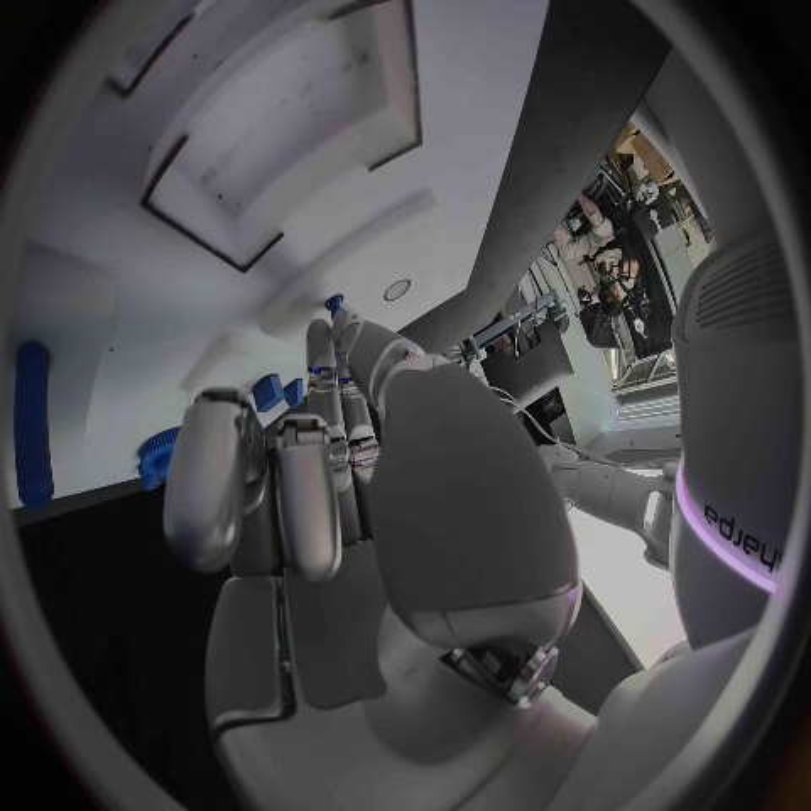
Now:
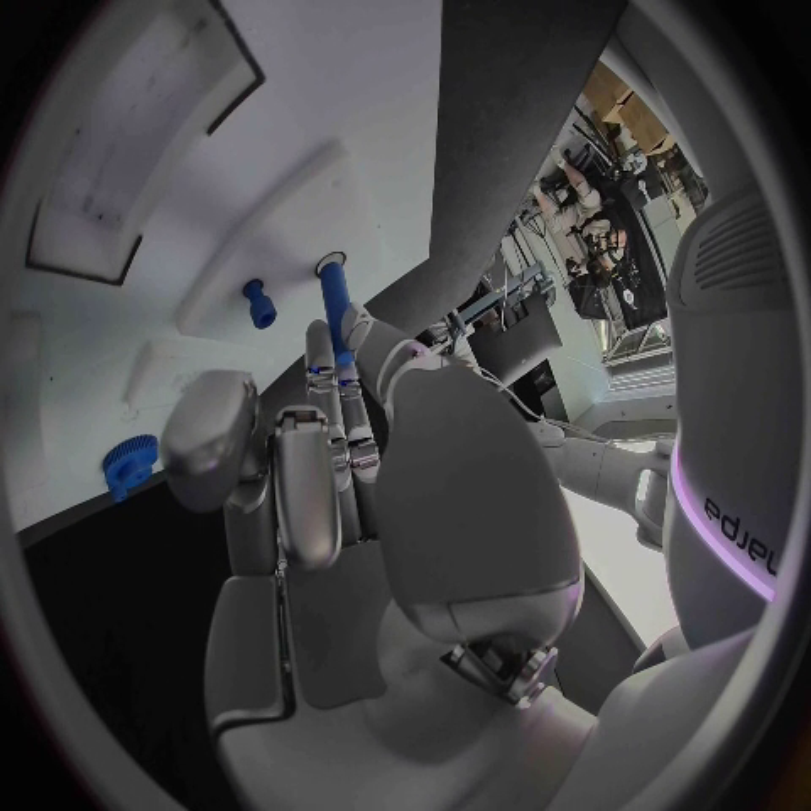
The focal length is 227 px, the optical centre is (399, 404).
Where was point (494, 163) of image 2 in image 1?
[531, 211]
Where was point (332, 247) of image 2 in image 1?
[403, 276]
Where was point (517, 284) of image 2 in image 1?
[531, 311]
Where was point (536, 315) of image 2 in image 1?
[548, 342]
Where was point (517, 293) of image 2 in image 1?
[531, 320]
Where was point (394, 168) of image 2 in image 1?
[461, 215]
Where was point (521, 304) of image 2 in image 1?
[534, 331]
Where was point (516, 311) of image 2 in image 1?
[529, 338]
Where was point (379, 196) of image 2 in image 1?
[444, 237]
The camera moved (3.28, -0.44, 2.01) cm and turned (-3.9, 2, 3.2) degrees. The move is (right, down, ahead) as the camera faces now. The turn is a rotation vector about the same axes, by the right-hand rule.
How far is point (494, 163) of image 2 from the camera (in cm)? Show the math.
In image 1: (531, 211)
Lens distortion: too large to triangulate
Estimated depth ~ 13.6 cm
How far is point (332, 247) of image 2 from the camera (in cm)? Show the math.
In image 1: (403, 276)
Lens distortion: too large to triangulate
Estimated depth ~ 12.3 cm
